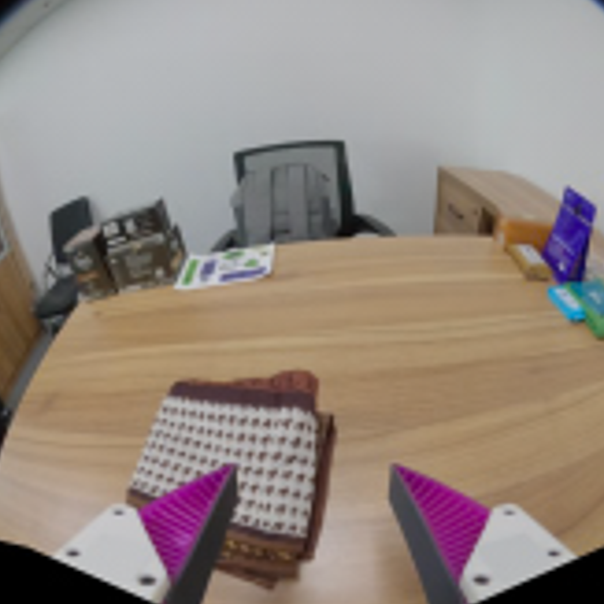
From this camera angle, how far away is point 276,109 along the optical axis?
142.1 cm

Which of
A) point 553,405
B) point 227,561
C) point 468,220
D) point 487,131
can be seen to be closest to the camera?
point 227,561

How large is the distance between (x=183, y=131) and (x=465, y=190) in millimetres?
1363

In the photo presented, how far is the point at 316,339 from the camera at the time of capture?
1.457 feet

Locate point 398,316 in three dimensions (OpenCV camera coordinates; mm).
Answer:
(142, 20, 466)

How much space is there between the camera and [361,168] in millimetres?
1600

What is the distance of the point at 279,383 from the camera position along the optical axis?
11.19 inches

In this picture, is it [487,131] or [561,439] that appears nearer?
[561,439]

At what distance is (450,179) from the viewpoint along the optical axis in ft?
3.90

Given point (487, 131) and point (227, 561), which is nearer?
point (227, 561)

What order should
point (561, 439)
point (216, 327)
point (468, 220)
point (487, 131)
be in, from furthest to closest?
point (487, 131) > point (468, 220) > point (216, 327) > point (561, 439)

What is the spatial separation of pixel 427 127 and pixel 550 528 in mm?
1777

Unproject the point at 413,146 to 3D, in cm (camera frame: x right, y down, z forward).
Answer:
(57.4, -85.3, 152.0)

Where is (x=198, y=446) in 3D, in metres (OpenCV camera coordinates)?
(-0.101, 0.134, 0.276)

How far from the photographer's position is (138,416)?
0.36 metres

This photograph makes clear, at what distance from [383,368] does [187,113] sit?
1.63 metres

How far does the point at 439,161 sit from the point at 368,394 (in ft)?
5.36

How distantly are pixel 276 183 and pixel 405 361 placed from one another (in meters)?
0.83

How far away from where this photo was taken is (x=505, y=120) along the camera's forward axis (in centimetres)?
124.9

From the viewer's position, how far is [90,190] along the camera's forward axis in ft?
5.07

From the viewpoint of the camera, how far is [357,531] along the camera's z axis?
0.23 metres

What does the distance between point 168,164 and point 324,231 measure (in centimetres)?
106.1

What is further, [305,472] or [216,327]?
[216,327]
